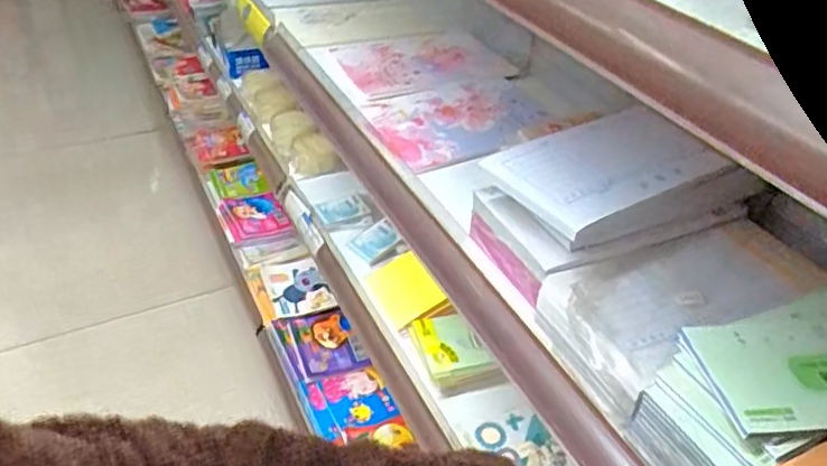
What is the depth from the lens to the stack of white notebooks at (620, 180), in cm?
52.0
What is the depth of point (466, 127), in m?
0.722
